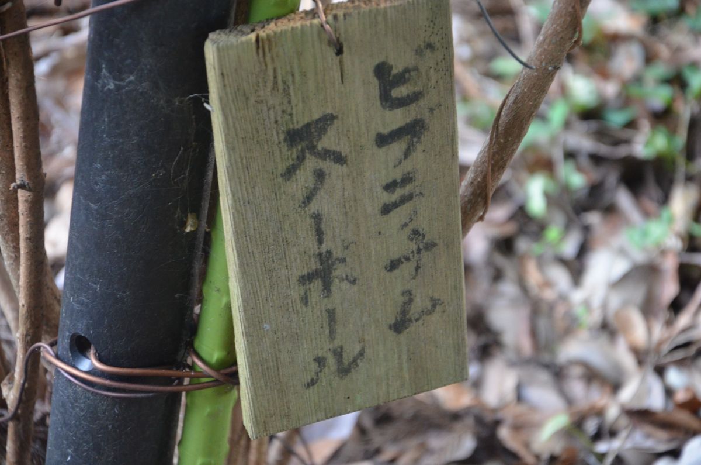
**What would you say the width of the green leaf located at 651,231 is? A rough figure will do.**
roughly 2 centimetres

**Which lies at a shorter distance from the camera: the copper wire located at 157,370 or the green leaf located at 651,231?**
the copper wire

